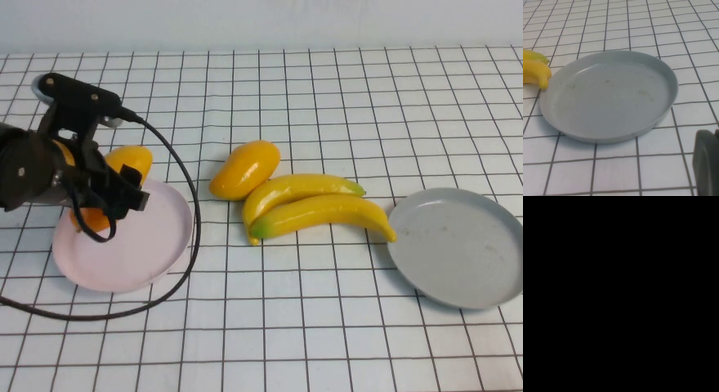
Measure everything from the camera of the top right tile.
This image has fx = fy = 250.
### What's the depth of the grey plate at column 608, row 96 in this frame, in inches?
Roughly 14.1 inches from the viewpoint.

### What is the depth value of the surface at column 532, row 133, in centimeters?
I'd say 32.1 centimeters.

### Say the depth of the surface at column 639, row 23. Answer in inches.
Maybe 21.1 inches.

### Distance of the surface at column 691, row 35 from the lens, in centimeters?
Approximately 46.8 centimeters.

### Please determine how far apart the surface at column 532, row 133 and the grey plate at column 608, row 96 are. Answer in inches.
Straight line: 4.5 inches.

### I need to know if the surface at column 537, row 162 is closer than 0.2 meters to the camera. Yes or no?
no

